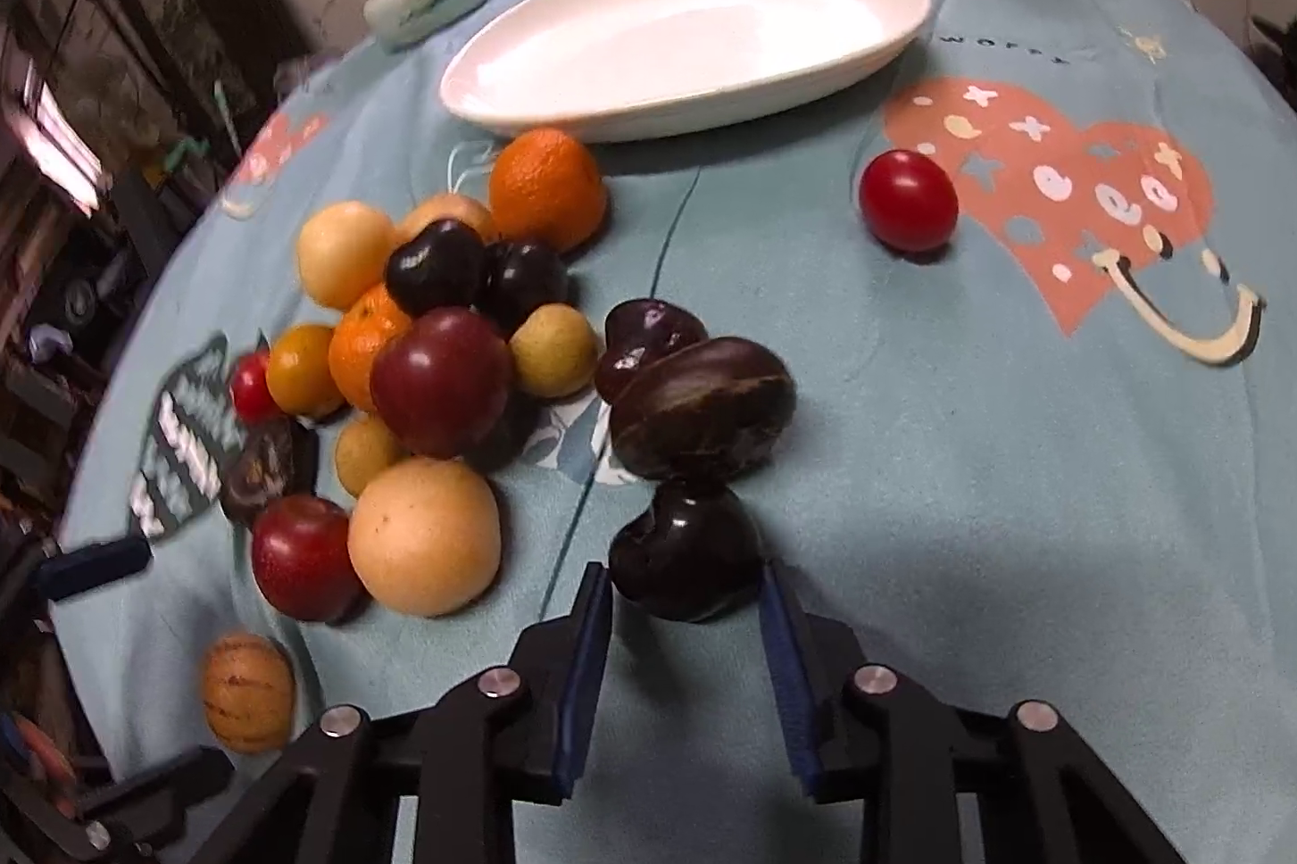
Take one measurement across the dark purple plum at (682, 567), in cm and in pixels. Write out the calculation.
True size: about 3.1 cm
Edges: (644, 610), (740, 502)
Apparent size = sqrt((740 - 644)^2 + (610 - 502)^2) = 144 px
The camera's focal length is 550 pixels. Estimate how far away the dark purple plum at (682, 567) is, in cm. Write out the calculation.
Distance = focal length * true size / apparent size = 550 * 3.1 / 144 = 11.8 cm
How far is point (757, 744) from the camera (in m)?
0.110
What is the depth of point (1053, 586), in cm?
10.8
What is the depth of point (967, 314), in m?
0.143
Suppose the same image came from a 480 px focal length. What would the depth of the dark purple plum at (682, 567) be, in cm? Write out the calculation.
Distance = focal length * true size / apparent size = 480 * 3.1 / 144 = 10.3 cm
